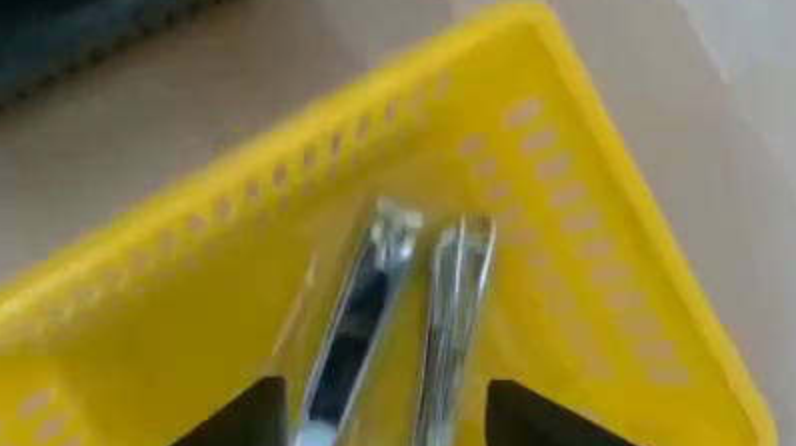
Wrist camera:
From the tips of the fingers, how far forward along the approach axis is the yellow basket at (537,179)? No need to be exact. Answer: 6 cm.
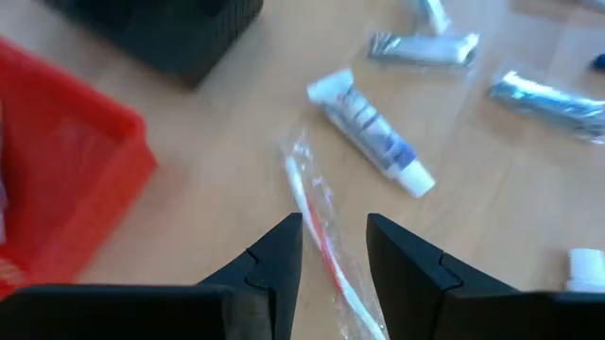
From the tips of the fingers, how far forward along the approach axis is the red toothbrush at (307,193)? No need to be exact. Answer: 9 cm.
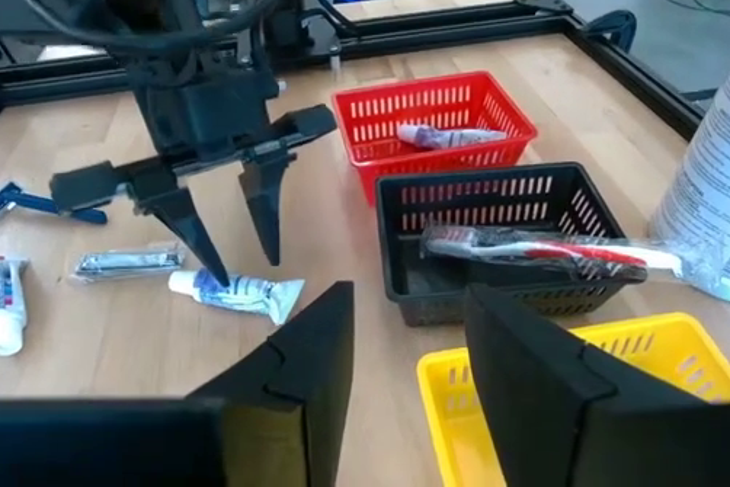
From the tips of the fingers, how far forward along the approach axis is the tube at (240,294)? No need to be exact. Answer: 19 cm.
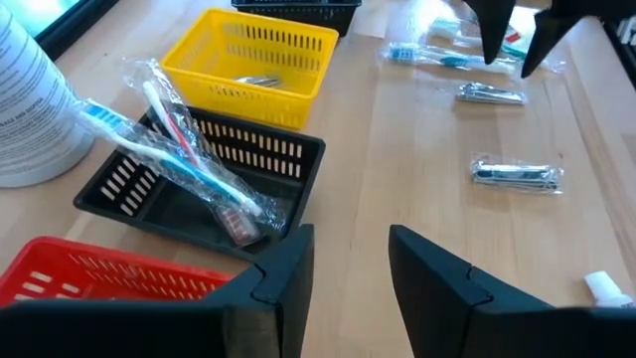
From the tips of the fingers, how far forward along the approach axis is the black basket at (288,163)? No need to be exact. Answer: 18 cm.
